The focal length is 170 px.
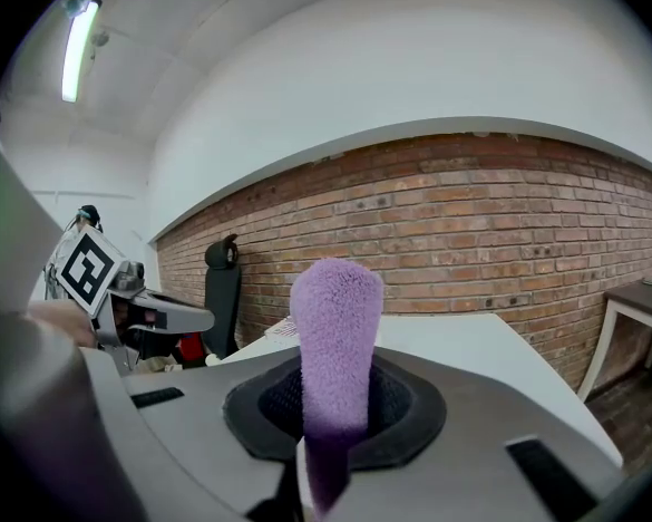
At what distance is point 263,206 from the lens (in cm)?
88.0

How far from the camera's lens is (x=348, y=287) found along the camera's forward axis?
0.238 feet

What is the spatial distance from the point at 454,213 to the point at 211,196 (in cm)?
126.3

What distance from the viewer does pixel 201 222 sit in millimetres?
1212

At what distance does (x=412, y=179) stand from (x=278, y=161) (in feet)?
1.822

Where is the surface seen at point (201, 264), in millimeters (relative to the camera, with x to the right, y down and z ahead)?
(-1044, 33, 1248)

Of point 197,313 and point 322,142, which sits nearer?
point 197,313

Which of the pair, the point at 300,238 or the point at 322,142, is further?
the point at 300,238

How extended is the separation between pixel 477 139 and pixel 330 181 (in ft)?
2.098

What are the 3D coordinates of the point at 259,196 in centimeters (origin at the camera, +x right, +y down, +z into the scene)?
(-38.1, -36.0, 89.2)

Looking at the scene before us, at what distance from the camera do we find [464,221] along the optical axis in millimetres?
484

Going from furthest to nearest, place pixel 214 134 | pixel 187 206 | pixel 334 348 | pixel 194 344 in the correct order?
pixel 194 344 > pixel 187 206 > pixel 214 134 > pixel 334 348

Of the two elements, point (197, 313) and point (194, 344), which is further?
point (194, 344)

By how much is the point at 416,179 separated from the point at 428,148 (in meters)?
0.140

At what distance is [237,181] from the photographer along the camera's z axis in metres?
0.777

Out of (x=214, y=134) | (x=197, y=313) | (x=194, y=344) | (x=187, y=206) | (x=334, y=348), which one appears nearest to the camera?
(x=334, y=348)

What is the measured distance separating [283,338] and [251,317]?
0.610 meters

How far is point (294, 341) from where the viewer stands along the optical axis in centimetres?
47.8

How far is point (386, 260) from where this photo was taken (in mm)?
621

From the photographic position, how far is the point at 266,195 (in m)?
0.865

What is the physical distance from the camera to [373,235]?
636 millimetres

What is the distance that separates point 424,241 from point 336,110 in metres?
0.601

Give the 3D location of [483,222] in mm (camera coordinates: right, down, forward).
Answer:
(560, -140, 452)
